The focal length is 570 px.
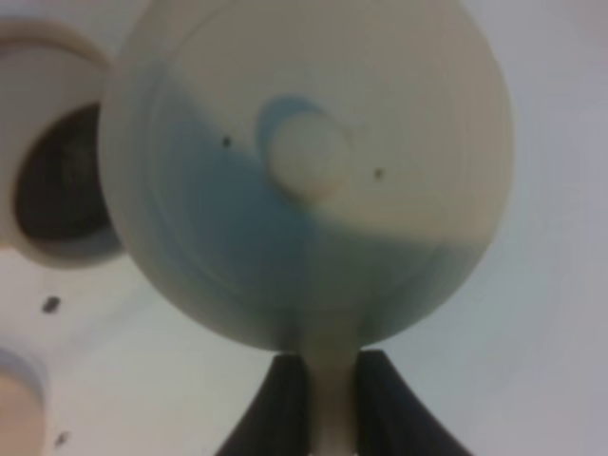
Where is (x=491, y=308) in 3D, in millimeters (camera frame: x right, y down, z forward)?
(119, 48, 361)

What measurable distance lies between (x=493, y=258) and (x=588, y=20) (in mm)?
139

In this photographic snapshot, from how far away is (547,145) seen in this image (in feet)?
1.043

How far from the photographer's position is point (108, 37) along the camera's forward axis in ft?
0.597

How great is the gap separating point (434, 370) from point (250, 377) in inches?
4.95

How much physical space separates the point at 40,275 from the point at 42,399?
0.198ft

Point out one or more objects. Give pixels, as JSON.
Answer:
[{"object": "brown teapot", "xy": [314, 172]}]

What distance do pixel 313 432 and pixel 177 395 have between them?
0.734 ft

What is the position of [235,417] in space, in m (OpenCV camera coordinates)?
(-0.045, 0.123, 0.382)

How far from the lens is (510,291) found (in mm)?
353

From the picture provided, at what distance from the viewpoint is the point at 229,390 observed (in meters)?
0.359

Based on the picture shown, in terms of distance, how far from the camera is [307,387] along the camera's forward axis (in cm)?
10.4

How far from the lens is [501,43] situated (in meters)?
0.315

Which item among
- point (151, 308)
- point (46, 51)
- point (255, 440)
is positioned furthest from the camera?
point (151, 308)

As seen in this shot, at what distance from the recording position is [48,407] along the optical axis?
239 mm

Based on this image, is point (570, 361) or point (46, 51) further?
point (570, 361)

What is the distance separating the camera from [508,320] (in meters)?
0.360

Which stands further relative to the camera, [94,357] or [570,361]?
[570,361]
